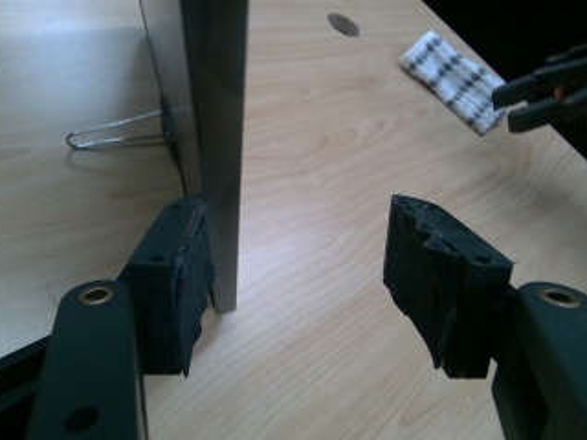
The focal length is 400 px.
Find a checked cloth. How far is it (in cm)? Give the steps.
Position in the image: (452, 77)
Edge pixels: (440, 101), (473, 62)
Apparent size = √((473 − 440)² + (101 − 62)²) = 51 px
True size ≈ 6.6 cm
Distance from the camera = focal length × true size / apparent size = 400 × 6.6 / 51 = 51.8 cm
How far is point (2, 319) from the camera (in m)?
0.21
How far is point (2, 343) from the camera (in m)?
0.20
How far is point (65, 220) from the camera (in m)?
0.25
